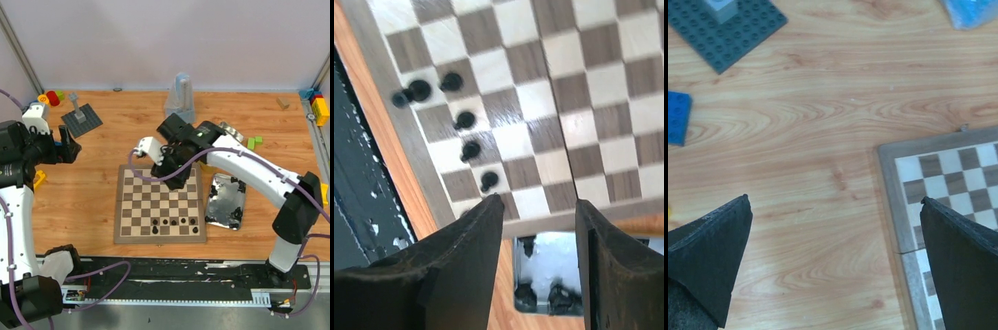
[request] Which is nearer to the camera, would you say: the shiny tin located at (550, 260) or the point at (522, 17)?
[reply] point at (522, 17)
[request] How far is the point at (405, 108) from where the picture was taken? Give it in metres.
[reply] 0.287
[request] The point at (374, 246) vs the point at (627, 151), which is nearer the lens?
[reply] point at (627, 151)
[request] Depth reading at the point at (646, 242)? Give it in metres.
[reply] 0.303
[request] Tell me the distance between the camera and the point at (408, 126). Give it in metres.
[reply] 0.294
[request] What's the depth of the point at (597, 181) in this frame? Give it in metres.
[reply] 0.277
